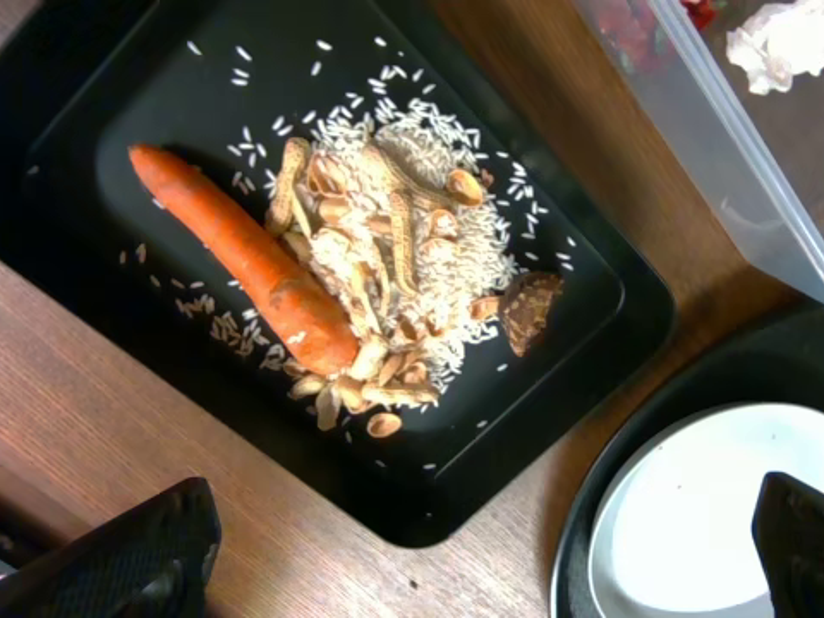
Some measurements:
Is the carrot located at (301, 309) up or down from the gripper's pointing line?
Down.
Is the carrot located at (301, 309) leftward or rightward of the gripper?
Left.
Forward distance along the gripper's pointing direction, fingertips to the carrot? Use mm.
About 151 millimeters.
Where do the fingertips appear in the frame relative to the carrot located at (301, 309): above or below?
Below.
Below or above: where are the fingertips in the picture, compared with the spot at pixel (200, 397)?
Below.
